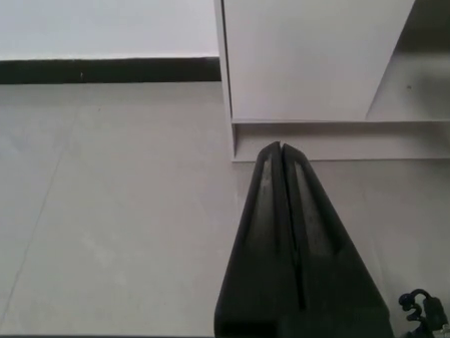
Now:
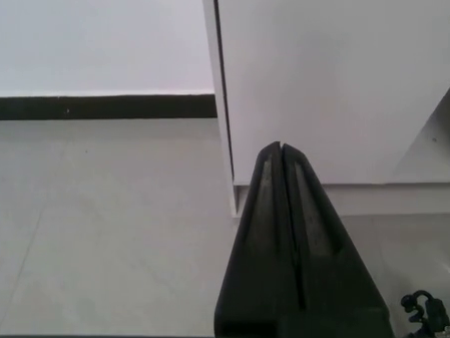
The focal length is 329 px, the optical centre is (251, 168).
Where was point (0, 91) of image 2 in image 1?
[21, 55]
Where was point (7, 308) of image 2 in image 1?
[34, 237]
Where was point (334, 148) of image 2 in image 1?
[318, 83]
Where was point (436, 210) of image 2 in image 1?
[414, 155]
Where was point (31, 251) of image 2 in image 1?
[53, 191]
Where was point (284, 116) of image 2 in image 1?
[275, 50]
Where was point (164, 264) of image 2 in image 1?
[172, 201]
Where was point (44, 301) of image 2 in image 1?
[66, 231]
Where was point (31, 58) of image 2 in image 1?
[51, 22]
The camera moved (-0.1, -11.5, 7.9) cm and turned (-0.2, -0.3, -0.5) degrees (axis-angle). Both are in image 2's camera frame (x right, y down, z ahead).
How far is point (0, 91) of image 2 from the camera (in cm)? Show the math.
Match in image 1: (21, 55)
Lens distortion: small
Corrected for the turn = (21, 55) rotated by (0.2, 0.3, 0.5) degrees = (24, 52)
Parallax in y = 52 − 91 = -39 px
Pixels from centre = 52 − 168 = -116 px
Depth = (focal length × move down − pixels from centre × move ahead) / parallax = (329 × (-11.5) − (-116) × 7.9) / (-39) = (-3783.5 − (-916.4)) / (-39) = -2867.1 / (-39) = 73.5 cm
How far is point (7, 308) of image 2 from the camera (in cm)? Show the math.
Match in image 1: (34, 237)
Lens distortion: small
Corrected for the turn = (34, 237) rotated by (0.2, 0.3, 0.5) degrees = (36, 234)
Parallax in y = 234 − 308 = -74 px
Pixels from centre = 234 − 168 = 66 px
Depth = (focal length × move down − pixels from centre × move ahead) / parallax = (329 × (-11.5) − 66 × 7.9) / (-74) = (-3783.5 − 521.4) / (-74) = -4304.9 / (-74) = 58.2 cm
